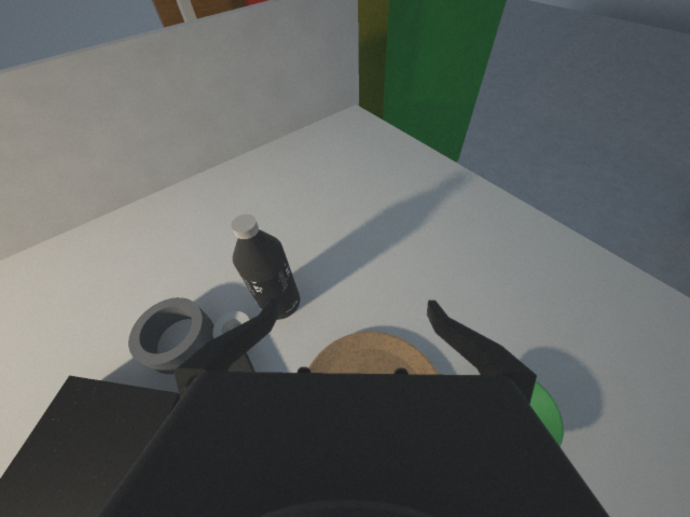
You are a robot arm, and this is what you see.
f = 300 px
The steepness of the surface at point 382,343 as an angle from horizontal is 27°.
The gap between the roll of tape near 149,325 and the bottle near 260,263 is 8.1cm.
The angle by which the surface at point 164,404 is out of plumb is 90°.
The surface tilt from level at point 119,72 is 90°.
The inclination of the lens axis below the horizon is 54°.
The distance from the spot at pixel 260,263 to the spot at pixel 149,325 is 23.4cm.
